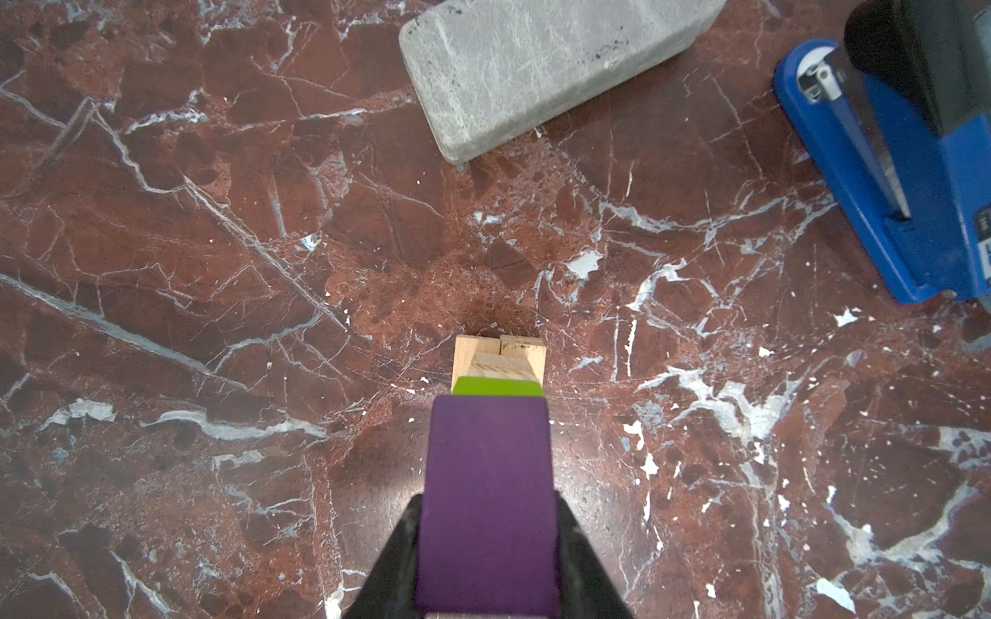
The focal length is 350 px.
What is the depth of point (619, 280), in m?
0.214
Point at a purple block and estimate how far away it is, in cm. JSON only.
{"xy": [486, 568], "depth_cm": 7.2}
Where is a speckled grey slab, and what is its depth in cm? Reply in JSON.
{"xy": [504, 61], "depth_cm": 18.0}
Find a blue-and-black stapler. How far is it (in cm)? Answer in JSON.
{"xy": [885, 99], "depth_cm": 16.7}
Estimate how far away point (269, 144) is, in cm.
22.3
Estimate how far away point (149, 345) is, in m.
0.231
